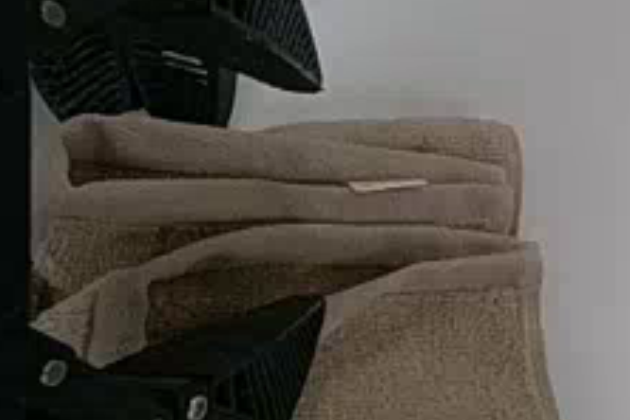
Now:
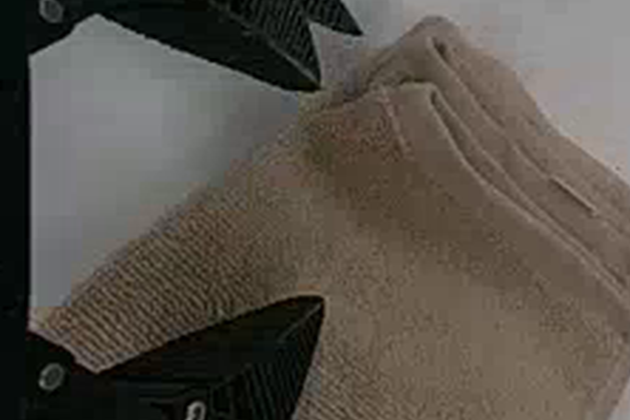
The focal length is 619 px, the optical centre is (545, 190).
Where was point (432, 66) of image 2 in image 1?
moved
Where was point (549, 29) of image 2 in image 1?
out of view
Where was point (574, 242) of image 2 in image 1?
moved
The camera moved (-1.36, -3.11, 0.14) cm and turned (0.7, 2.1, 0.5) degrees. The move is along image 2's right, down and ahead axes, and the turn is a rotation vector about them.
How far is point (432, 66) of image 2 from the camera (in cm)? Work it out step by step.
In image 1: it moved, so can't triangulate
Depth ≈ 27.2 cm
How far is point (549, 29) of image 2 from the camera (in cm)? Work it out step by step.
In image 1: out of view, so can't triangulate
Depth ≈ 37.6 cm
